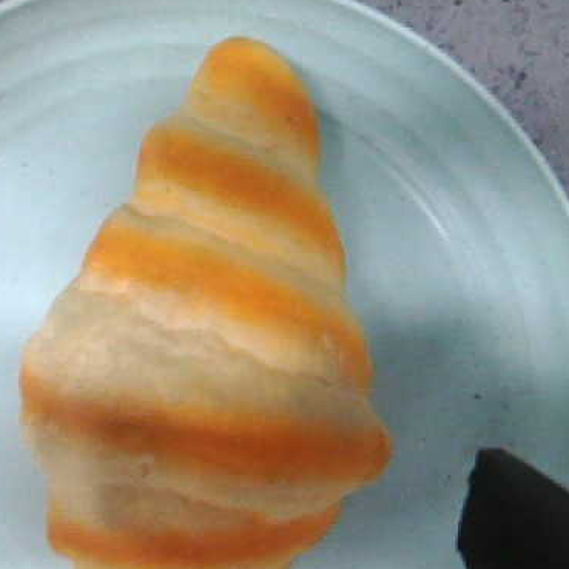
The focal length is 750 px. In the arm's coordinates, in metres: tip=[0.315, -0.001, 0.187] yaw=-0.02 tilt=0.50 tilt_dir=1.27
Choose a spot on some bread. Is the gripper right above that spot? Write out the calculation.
Bread: at (201, 426)
Going straight down, the gripper lands at: (188, 492)
Error right in the image ≈ 0.003 m
Error up in the image ≈ 0.013 m
Image right, in the arm's axes = (cos(yaw), sin(yaw)) = (cos(-0.02), sin(-0.02)) = (1.000, -0.020)
Image up, in the arm's axes = (-sin(yaw), cos(yaw)) = (0.020, 1.000)
Move = error right × image right + error up × image up = 0.003 × (1.000, -0.020) + 0.013 × (0.020, 1.000) = (0.003, 0.013) m
Target = tip + move = (0.315, -0.001) + (0.003, 0.013) = (0.318, 0.012) m
Length of the move = √(0.003² + 0.013²) = 0.013 m
Lined up (within 0.02 m)? 0.013 < 0.02, so yes
